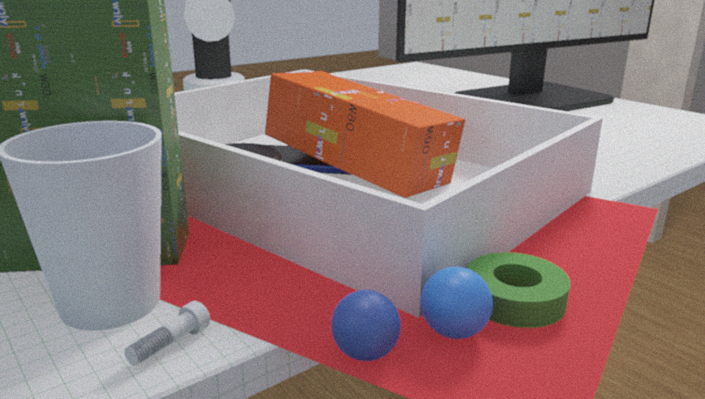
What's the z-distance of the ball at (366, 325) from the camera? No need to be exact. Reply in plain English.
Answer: The distance between the lens and the ball at (366, 325) is 32 centimetres.
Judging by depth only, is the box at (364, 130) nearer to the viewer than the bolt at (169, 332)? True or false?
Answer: False
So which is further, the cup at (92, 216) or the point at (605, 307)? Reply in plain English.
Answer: Between the cup at (92, 216) and the point at (605, 307), the more distant from the lens is the point at (605, 307).
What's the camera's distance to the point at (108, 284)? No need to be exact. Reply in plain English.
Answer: Seen from the camera, the point at (108, 284) lies at a depth of 36 centimetres.
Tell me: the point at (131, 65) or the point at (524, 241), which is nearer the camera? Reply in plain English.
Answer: The point at (131, 65) and the point at (524, 241) differ in depth, and the closer of them is the point at (131, 65).
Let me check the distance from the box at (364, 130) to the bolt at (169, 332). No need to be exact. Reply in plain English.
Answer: The segment joining the box at (364, 130) and the bolt at (169, 332) has a length of 29 centimetres.
